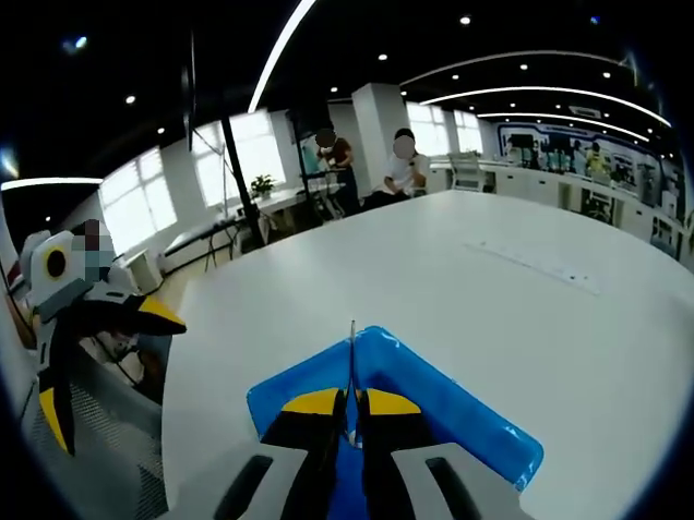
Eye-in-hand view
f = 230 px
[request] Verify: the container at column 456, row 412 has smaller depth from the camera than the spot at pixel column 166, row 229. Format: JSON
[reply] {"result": true}
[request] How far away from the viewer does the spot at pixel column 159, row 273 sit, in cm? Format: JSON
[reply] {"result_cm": 314.4}
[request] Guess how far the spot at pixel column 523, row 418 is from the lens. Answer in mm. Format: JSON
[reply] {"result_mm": 110}
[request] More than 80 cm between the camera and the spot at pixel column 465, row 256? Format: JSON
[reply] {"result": false}
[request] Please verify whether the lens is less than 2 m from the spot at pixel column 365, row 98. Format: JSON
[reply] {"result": false}
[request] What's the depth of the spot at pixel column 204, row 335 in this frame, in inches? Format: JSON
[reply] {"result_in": 12.0}
